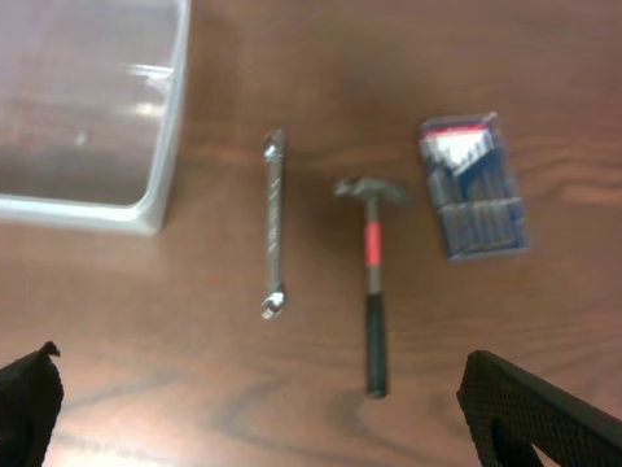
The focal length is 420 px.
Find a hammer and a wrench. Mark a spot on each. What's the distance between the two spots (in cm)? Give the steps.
Hammer: at (368, 188), depth ≈ 37.1 cm
Wrench: at (276, 138), depth ≈ 39.1 cm
Offset in the image plane ≈ 9.4 cm
Depth offset = 39.1 − 37.1 = 2.0 cm
Straight-line distance = √(offset in the image plane² + depth offset²) = √(9.4² + 2.0²) = 9.6 cm
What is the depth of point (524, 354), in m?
0.352
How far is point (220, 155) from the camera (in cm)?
38.4
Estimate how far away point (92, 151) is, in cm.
37.6
